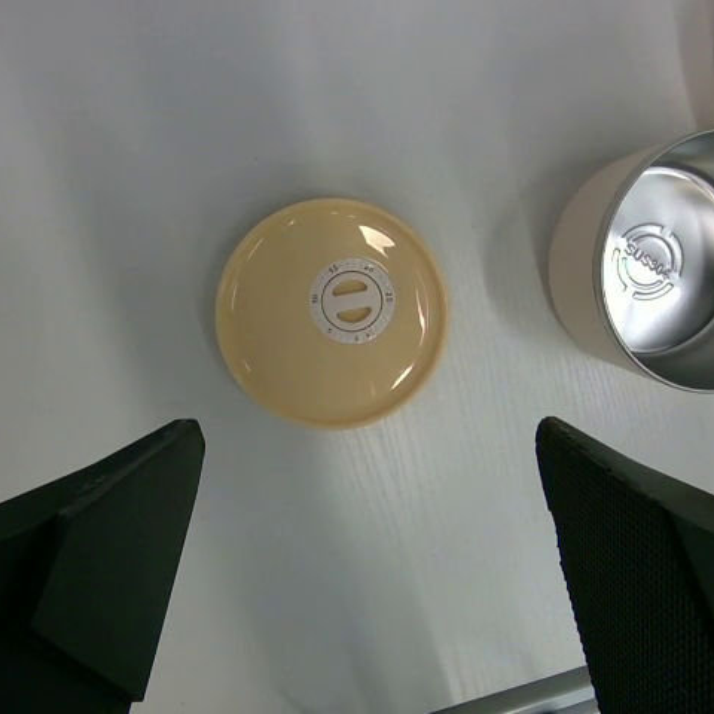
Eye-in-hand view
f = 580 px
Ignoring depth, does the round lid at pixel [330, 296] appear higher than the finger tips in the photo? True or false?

True.

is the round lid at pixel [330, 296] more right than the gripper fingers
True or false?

false

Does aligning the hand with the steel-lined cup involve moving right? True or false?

true

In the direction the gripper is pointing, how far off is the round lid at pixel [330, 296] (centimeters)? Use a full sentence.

Along where the gripper points, the separation between its tips and the round lid at pixel [330, 296] is 12.5 centimetres.

